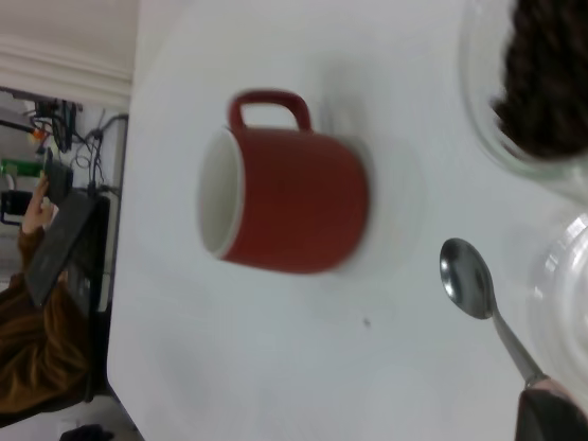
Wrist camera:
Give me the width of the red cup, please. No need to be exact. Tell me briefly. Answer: The red cup is roughly 11 cm across.
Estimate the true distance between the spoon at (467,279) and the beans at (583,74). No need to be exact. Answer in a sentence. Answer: Measured point to point, the spoon and the beans are 7 cm apart.
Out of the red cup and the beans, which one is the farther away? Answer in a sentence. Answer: In terms of distance to the camera, between the red cup and the beans the larger belongs to the red cup.
